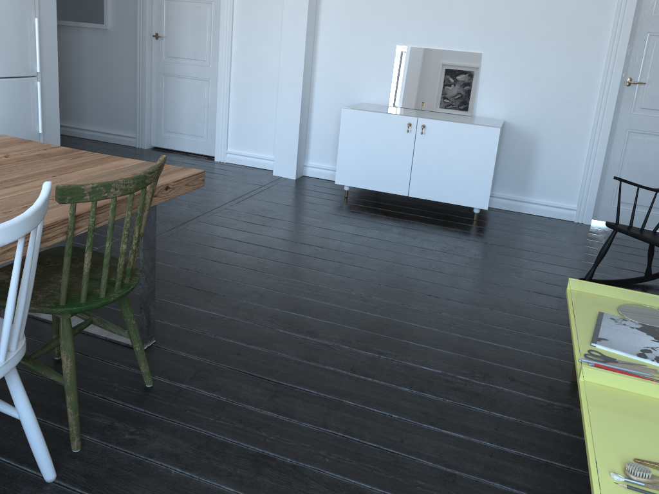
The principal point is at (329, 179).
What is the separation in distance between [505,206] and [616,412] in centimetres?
606

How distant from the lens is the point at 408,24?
4.67 meters

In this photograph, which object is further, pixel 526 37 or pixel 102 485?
pixel 526 37

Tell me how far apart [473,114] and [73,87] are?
13.5 feet

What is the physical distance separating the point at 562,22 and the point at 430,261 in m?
2.22

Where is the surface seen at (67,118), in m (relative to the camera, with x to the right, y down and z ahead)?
(-2.79, -0.66, 6.05)

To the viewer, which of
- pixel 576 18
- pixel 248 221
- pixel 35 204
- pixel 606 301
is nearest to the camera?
pixel 35 204

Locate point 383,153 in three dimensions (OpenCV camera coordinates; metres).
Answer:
(0.42, -0.20, 4.37)

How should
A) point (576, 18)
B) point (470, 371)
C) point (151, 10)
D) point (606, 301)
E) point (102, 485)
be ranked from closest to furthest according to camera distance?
point (102, 485) < point (470, 371) < point (576, 18) < point (151, 10) < point (606, 301)

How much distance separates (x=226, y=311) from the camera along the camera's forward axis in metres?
2.58

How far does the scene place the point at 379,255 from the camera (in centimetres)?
343

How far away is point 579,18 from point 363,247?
2424mm

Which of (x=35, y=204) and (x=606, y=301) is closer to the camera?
(x=35, y=204)

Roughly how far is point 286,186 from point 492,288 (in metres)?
2.20

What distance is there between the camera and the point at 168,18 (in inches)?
215

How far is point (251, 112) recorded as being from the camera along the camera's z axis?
17.4 feet

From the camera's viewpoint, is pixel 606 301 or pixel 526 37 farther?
pixel 606 301

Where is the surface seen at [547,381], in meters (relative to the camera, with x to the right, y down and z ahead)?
(0.87, 0.80, 2.25)

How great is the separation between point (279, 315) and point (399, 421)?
2.71 ft

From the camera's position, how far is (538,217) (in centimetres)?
455

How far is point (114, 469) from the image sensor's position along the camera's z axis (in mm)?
1616

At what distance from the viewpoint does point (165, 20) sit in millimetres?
5491

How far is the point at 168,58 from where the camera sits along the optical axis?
5.56m
